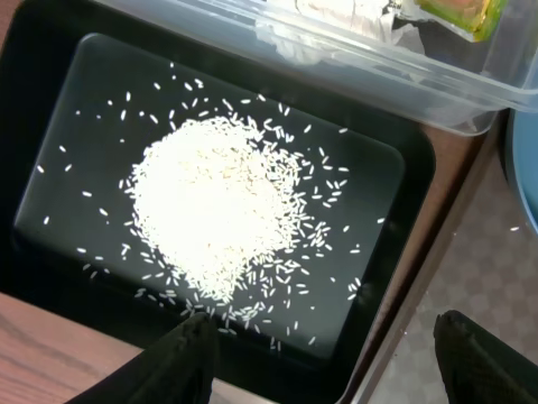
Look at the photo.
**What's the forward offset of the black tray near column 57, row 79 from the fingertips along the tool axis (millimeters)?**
195 millimeters

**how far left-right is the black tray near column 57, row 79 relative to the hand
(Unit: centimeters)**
18.7 centimeters to the left

